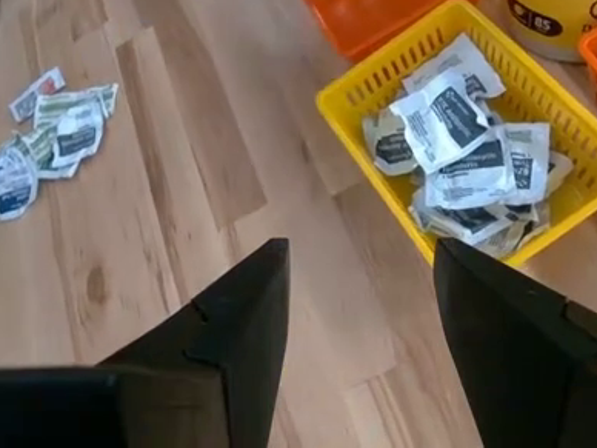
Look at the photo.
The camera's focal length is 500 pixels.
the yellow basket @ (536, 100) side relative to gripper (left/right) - Right.
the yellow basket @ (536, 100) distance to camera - 292 mm.
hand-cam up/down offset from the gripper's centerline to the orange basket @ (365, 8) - 38 mm up.
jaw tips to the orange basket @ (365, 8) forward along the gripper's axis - 327 mm.
